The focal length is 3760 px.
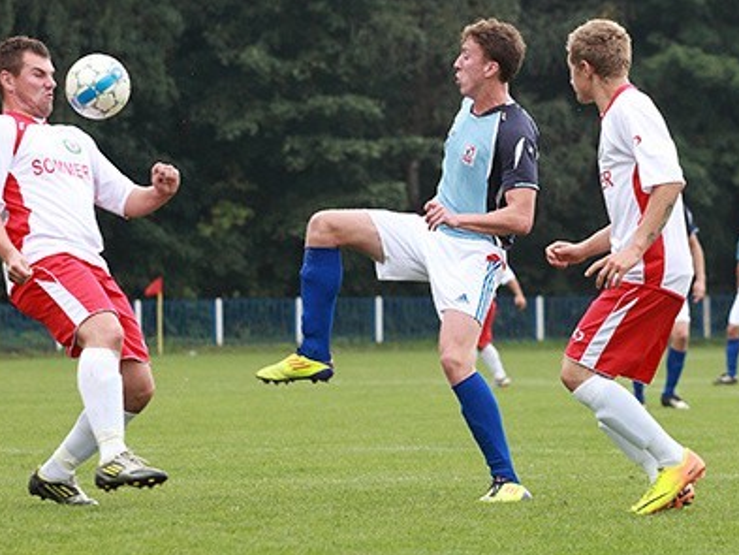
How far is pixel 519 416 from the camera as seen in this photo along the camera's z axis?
3453 cm

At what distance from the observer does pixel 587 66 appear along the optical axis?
1853 cm

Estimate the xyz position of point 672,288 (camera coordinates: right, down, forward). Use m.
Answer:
(1.45, 0.05, 17.98)

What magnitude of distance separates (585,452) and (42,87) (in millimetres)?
8190

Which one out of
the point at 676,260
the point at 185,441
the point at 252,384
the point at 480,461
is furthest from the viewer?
the point at 252,384

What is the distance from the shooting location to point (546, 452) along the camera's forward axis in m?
26.2

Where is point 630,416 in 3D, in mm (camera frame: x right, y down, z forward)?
(1268, 675, 18254)

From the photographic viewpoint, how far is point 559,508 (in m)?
18.3

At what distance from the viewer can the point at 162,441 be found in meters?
28.8

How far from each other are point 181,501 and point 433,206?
77.9 inches

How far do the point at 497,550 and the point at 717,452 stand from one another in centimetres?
1101

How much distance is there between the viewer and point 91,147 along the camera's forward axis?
1914cm

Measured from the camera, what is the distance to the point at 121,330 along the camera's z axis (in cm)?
1820

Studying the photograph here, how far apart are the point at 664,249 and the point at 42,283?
2.99 m

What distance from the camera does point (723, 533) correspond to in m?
16.3

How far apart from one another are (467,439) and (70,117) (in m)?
51.0

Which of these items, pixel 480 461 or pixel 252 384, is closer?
pixel 480 461

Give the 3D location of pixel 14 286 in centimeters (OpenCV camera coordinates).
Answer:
(-171, 5, 1811)

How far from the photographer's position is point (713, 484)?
21.0 m

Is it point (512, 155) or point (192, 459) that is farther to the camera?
point (192, 459)

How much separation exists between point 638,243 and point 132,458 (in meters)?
2.53

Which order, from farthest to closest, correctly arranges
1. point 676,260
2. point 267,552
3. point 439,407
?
point 439,407 → point 676,260 → point 267,552

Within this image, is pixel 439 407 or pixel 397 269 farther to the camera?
pixel 439 407
